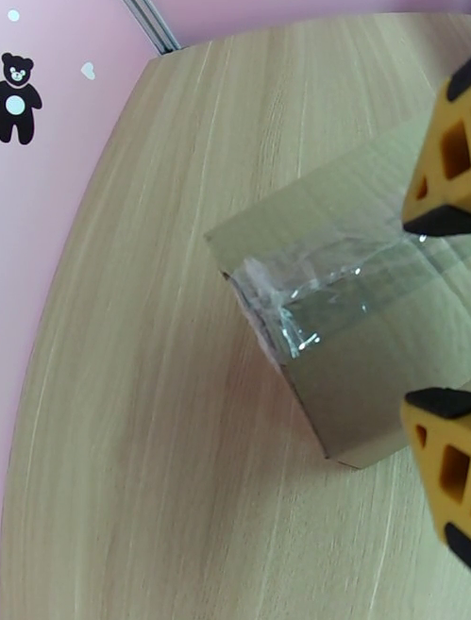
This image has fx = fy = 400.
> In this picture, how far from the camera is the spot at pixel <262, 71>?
About 528 mm from the camera.
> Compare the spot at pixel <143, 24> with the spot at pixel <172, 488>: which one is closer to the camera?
The spot at pixel <172, 488> is closer.
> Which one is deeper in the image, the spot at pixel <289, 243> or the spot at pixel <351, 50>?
The spot at pixel <351, 50> is the farther one.
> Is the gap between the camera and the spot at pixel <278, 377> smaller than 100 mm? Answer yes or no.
No.
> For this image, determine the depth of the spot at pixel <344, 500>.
I'd say 269 mm.
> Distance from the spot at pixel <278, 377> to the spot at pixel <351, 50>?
It comes to 500 mm.
